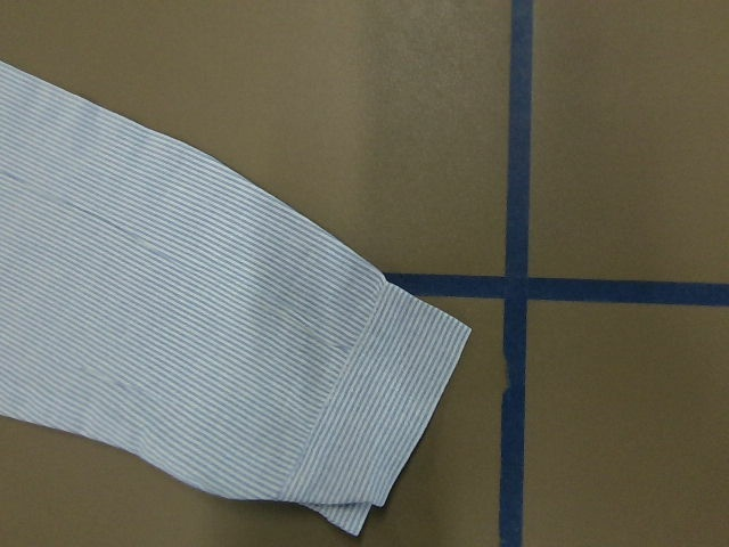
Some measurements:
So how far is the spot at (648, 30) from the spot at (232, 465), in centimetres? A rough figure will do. Approx. 27 cm.
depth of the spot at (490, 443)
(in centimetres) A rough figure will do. Approx. 23 cm.
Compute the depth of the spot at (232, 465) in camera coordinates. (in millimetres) Approx. 238 mm.
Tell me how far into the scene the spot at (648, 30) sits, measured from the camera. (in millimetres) Approx. 239 mm.
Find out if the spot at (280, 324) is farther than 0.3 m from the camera No.
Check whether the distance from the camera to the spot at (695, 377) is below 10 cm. No.
